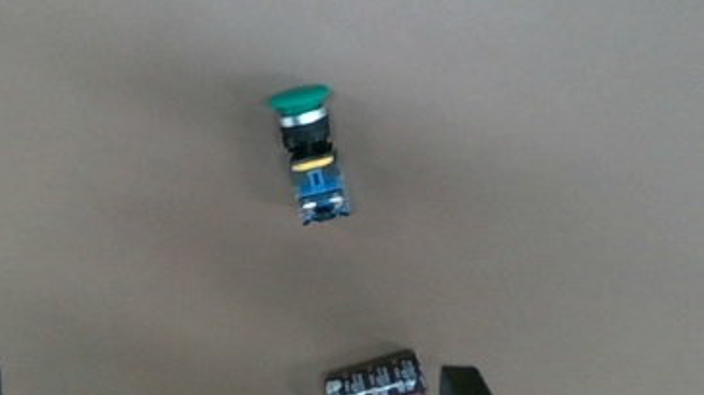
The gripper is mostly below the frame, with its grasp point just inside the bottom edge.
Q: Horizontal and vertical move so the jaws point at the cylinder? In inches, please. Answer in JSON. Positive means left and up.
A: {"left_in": -3, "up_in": -6}
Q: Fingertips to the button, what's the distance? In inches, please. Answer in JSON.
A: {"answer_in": 11}
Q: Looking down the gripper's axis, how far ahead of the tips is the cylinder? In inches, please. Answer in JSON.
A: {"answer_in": 11}
